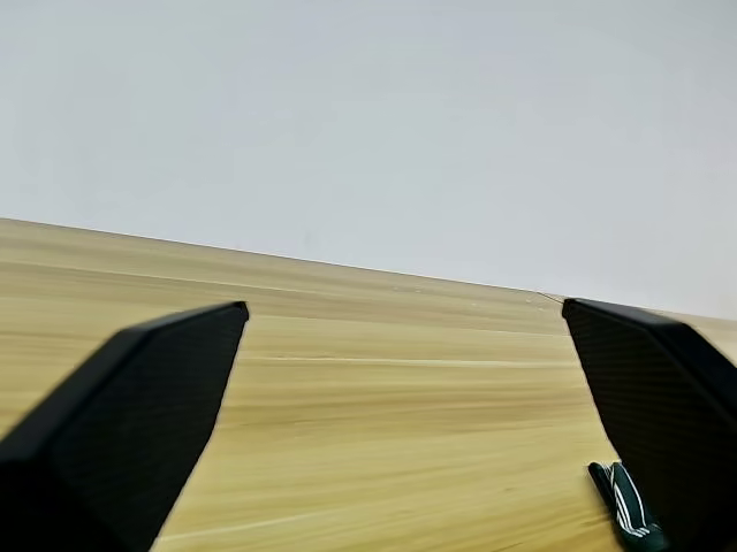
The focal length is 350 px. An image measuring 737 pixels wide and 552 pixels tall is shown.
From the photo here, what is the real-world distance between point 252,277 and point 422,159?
339mm

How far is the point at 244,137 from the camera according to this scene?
504 mm

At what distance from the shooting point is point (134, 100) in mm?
453

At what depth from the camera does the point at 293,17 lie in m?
0.47

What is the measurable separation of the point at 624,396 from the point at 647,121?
82.7cm

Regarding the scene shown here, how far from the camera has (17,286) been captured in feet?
1.14

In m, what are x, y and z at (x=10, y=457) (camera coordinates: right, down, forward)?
(-0.044, 0.020, 0.041)

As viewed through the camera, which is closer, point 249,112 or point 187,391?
point 187,391

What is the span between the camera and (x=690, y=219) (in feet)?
2.49

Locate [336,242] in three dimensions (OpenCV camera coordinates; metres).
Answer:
(-0.063, -0.096, 0.605)

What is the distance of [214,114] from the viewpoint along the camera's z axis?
48.4cm

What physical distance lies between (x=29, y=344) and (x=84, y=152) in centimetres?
30.6

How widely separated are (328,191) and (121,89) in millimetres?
295

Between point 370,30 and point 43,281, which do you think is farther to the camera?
point 370,30

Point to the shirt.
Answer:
[627, 506]

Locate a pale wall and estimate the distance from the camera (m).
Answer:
(369, 116), 0.543 m

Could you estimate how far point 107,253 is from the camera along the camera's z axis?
46.4 centimetres

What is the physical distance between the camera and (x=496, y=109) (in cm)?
58.6
